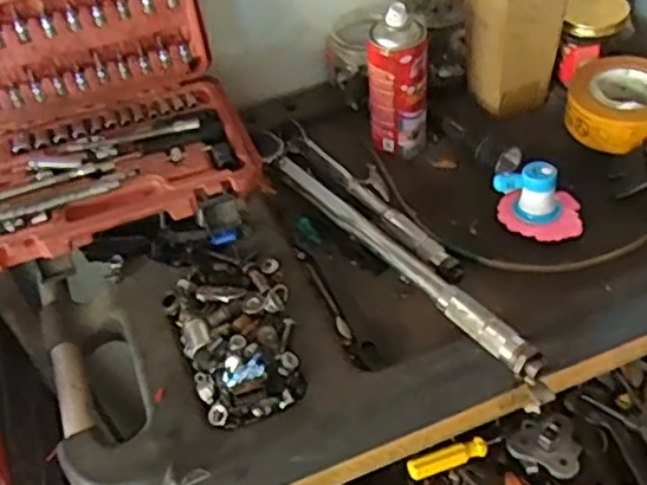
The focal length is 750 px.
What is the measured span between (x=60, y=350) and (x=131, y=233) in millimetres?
137

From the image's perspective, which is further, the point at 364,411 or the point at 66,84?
the point at 66,84

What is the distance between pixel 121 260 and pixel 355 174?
275 millimetres

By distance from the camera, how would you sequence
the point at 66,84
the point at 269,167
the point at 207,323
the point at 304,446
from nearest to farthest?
the point at 304,446 < the point at 207,323 < the point at 66,84 < the point at 269,167

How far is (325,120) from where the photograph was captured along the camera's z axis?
93.1 centimetres

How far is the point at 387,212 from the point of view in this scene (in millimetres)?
798

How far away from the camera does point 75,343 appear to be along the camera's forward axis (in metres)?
0.755

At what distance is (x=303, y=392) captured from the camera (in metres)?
0.668

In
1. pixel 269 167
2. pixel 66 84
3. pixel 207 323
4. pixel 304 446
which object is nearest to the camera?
pixel 304 446

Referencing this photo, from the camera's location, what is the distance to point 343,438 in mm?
670

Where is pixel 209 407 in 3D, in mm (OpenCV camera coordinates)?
(-99, 144, 660)

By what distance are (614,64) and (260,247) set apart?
46.2cm

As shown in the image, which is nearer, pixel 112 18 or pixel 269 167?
pixel 112 18

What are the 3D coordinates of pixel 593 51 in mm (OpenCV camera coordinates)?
(315, -223, 878)

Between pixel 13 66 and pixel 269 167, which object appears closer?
pixel 13 66

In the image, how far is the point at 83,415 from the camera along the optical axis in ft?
2.236

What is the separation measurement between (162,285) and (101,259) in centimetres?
8.4

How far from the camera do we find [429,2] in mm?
875

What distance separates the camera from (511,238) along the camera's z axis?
0.792 m

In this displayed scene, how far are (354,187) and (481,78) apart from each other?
219 mm

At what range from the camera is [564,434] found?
31.80 inches

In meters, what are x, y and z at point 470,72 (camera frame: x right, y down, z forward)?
(0.178, -0.206, 0.915)

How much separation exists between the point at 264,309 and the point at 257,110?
0.994 ft
